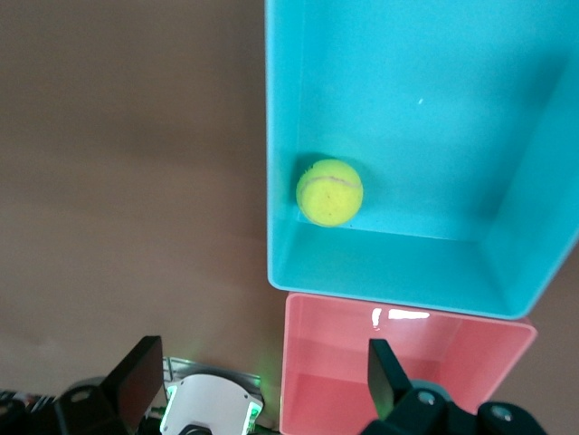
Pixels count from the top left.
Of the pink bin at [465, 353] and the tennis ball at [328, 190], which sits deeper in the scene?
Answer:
the pink bin
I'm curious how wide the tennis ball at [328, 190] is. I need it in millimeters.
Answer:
About 61 mm.
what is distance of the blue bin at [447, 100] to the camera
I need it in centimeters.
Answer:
Maybe 29.8 cm.
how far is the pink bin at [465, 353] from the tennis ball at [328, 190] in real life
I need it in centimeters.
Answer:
Around 29.9 cm, point to point.
